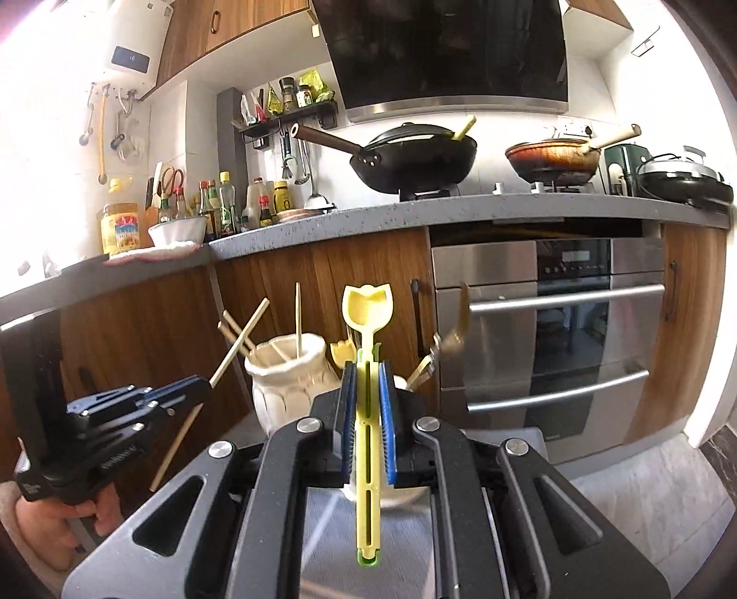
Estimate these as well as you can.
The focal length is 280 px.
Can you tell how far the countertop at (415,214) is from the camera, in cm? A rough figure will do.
approx. 45 cm

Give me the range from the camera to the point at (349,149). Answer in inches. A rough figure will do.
approx. 22 in

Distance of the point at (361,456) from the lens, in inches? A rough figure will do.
approx. 4 in

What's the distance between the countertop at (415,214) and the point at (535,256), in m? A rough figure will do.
approx. 0.24 m

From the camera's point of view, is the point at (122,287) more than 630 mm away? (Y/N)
N

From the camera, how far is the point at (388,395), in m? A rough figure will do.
approx. 0.09 m

